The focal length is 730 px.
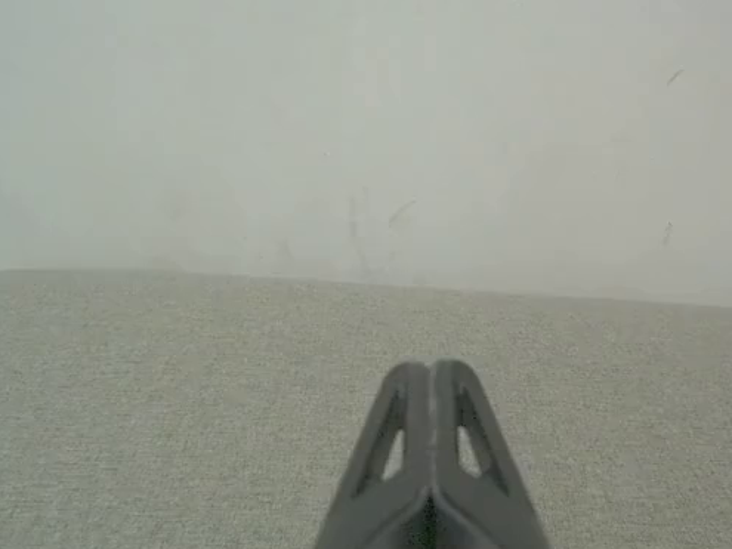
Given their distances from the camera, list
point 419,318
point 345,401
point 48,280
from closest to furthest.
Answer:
point 345,401 → point 419,318 → point 48,280

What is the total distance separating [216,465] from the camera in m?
0.31

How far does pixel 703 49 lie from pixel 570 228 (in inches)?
6.79

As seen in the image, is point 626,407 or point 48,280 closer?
point 626,407

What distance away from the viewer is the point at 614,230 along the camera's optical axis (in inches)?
23.58

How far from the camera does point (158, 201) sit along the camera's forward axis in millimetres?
614

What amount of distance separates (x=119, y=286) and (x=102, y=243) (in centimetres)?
19.1

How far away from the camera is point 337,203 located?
60.4cm

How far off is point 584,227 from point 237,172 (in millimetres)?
287

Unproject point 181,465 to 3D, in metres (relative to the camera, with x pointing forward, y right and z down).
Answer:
(0.308, -0.075, 0.078)

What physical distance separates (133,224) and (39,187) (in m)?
0.08

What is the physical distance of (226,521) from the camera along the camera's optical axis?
280mm

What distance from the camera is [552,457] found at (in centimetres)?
30.6

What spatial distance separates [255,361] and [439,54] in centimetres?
28.3

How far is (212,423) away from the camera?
13.04 inches

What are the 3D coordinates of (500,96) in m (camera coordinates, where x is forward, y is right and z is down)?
(0.550, 0.102, -0.135)

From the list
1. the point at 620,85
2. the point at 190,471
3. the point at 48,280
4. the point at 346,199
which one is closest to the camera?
the point at 190,471

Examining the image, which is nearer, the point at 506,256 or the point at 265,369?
the point at 265,369

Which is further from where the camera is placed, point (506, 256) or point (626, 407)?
point (506, 256)

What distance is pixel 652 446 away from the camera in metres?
0.31

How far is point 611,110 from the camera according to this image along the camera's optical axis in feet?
1.80

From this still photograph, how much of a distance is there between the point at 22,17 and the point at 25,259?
0.20 metres

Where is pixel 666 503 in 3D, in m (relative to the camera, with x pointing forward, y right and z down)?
(0.280, 0.119, 0.092)
